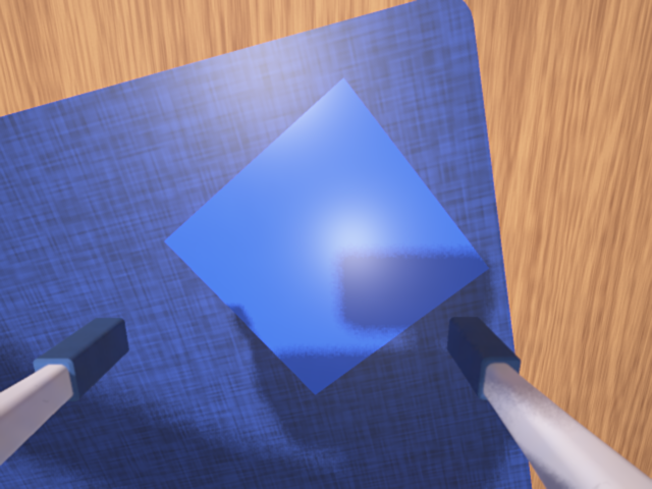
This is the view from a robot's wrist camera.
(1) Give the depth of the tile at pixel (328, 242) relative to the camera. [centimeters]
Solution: around 15.8 centimeters
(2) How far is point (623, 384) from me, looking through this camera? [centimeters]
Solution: around 18.7 centimeters
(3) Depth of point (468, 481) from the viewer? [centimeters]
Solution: around 20.2 centimeters
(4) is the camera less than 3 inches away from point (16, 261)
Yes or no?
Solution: no
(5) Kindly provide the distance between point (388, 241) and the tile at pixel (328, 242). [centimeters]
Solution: around 2.8 centimeters
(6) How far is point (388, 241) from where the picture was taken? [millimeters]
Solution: around 158 millimeters
